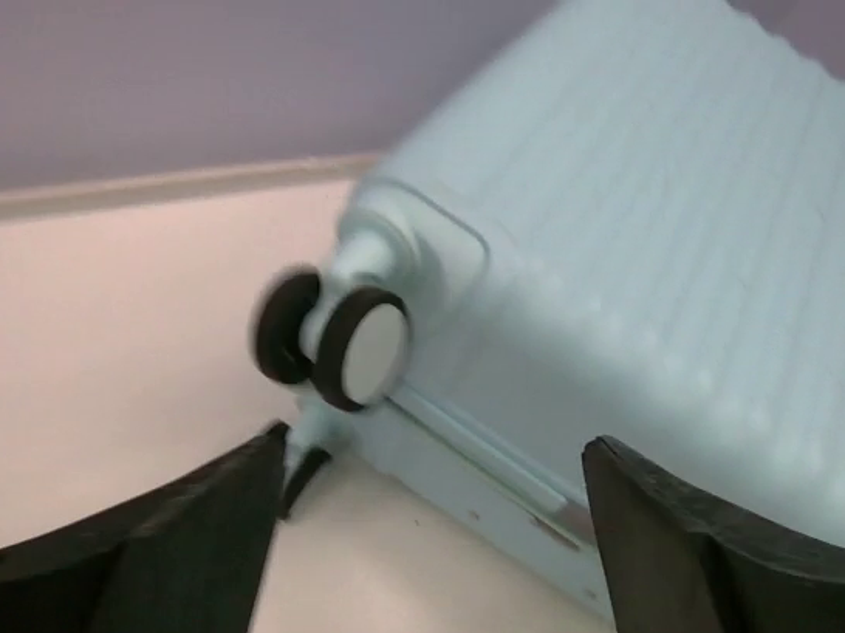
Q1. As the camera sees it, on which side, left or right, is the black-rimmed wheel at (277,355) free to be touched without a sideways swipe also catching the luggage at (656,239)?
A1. left

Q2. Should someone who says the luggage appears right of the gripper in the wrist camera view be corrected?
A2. no

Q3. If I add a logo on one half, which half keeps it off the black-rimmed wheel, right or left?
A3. right

